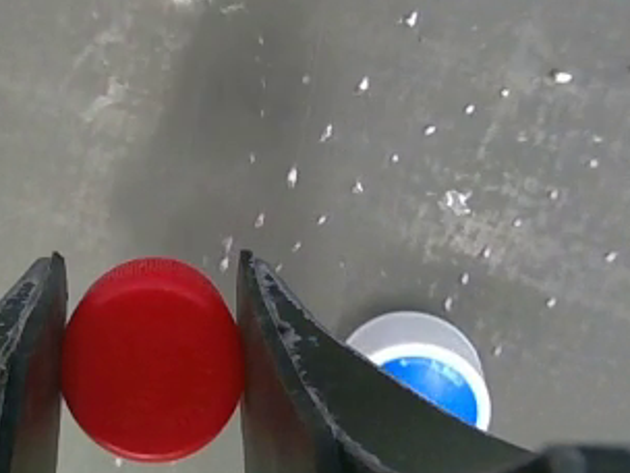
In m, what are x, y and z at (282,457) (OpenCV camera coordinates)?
(-0.004, 0.025, 0.097)

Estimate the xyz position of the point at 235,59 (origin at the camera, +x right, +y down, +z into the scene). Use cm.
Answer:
(-1.6, -3.6, 16.3)

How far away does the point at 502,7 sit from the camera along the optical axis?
0.527 ft

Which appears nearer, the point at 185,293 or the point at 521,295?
the point at 185,293

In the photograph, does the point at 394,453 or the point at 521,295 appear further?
the point at 521,295

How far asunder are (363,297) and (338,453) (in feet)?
0.349

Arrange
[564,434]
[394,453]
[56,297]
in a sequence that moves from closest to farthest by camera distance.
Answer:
[394,453] → [56,297] → [564,434]

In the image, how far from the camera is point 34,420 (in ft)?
0.318

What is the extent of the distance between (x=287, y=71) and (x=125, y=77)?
34mm

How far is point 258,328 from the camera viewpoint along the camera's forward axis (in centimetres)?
11.8

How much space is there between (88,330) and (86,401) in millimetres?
11

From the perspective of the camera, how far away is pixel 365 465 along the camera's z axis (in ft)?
0.212

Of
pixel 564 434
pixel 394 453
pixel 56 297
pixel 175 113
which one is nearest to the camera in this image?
pixel 394 453

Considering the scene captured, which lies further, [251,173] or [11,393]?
[251,173]

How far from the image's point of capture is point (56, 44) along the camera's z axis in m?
0.161

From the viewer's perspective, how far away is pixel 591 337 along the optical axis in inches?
7.16

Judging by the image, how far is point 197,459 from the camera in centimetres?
19.2

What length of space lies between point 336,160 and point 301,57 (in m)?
0.023

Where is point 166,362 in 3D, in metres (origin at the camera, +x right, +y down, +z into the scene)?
(-0.024, 0.020, 0.130)

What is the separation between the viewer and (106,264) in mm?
176

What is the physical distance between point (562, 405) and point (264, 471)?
9.5cm

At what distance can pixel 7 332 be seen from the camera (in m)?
0.101

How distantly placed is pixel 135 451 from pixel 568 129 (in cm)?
10.3
